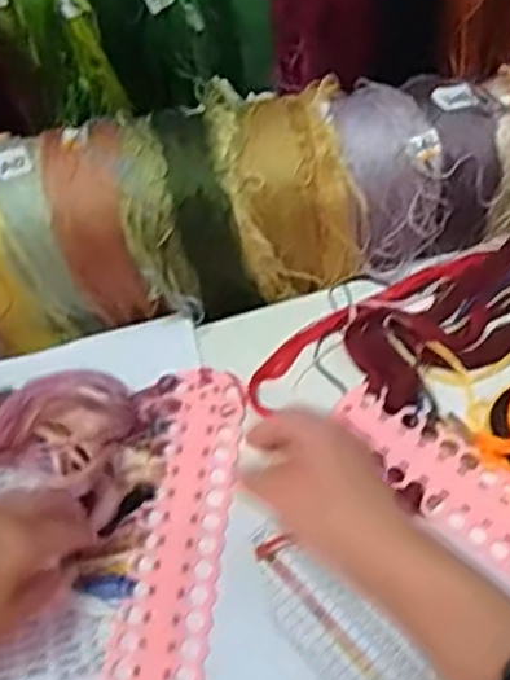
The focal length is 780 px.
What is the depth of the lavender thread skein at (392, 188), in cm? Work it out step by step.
Endpoints: (373, 81), (412, 261)
Real size ≈ 13.4 cm
Size in pixels = √((412 − 373)² + (261 − 81)²) = 184 px
Depth = focal length × real size / size in pixels = 780 × 13.4 / 184 = 56.8 cm
